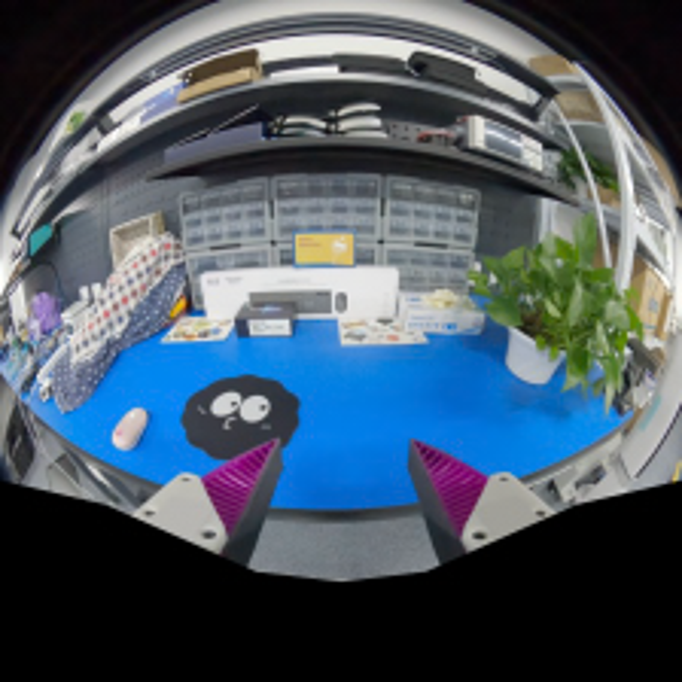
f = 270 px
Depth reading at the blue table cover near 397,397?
46.2 centimeters
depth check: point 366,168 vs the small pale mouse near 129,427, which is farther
point 366,168
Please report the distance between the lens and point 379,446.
36.9 centimeters
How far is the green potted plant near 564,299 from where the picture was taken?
32.5 centimeters
